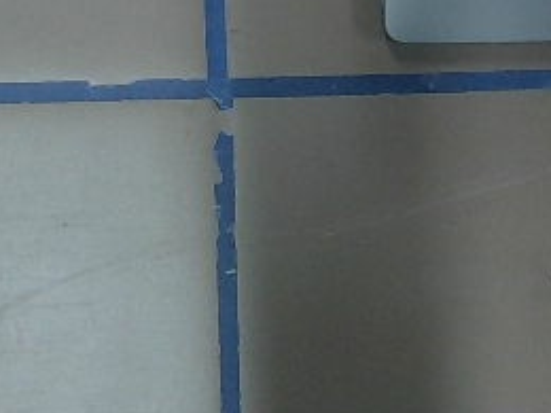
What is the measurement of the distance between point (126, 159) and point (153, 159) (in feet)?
0.044

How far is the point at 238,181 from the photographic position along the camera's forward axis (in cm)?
48.6

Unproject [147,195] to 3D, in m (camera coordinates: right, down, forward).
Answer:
(-0.063, -0.005, 0.484)

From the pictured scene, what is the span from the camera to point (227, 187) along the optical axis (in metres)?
0.486

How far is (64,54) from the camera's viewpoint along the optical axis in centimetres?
47.2

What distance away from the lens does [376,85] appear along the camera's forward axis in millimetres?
482

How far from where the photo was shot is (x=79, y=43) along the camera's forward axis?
472 mm

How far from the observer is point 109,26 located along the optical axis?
1.546 ft

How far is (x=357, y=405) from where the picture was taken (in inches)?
19.89

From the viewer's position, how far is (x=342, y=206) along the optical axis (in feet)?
1.608

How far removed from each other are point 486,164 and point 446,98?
39 millimetres

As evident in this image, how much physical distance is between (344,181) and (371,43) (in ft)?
0.227

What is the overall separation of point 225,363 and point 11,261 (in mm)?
117

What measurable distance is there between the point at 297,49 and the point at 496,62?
0.325ft

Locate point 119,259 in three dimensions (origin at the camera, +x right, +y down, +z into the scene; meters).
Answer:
(-0.077, 0.026, 0.488)

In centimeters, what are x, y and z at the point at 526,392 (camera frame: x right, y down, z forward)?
(13.0, 9.7, 51.0)

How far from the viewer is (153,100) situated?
0.478 metres

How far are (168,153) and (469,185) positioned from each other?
0.151 meters
